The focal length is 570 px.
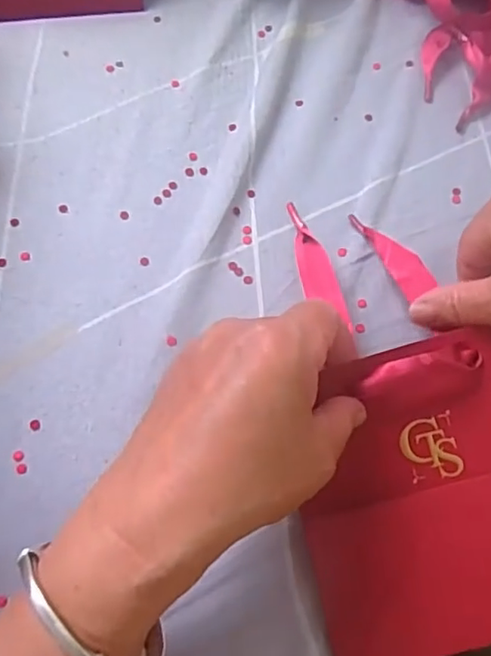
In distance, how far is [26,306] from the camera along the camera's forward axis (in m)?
0.340

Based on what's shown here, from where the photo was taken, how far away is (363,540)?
0.884 ft

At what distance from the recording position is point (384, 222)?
344 mm

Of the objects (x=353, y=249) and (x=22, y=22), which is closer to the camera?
(x=353, y=249)

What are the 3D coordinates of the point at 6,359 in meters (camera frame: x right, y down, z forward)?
(-0.130, 0.017, 0.328)

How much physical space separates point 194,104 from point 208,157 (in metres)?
0.043

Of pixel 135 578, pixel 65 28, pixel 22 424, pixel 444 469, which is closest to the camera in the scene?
pixel 135 578

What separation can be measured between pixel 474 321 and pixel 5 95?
343 mm

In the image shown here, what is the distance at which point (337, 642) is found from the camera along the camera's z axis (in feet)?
0.859

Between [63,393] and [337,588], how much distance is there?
0.562ft

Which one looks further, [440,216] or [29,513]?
[440,216]

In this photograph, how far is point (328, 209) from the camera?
0.349 metres

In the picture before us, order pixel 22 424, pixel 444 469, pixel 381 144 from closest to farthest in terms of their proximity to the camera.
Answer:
pixel 444 469, pixel 22 424, pixel 381 144

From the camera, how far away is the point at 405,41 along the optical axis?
1.290 ft

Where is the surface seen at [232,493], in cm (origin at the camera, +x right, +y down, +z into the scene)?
(-0.4, 5.4, 19.1)

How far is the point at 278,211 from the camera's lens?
35.0 centimetres

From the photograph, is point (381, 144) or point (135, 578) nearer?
point (135, 578)

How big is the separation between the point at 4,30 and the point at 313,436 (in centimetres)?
38.7

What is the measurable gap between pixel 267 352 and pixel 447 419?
11.8 centimetres

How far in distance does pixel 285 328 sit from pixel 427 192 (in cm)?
19.2

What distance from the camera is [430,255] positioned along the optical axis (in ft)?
1.100

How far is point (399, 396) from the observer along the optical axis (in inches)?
10.96

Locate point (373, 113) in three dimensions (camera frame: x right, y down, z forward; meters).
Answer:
(0.086, -0.144, 0.375)
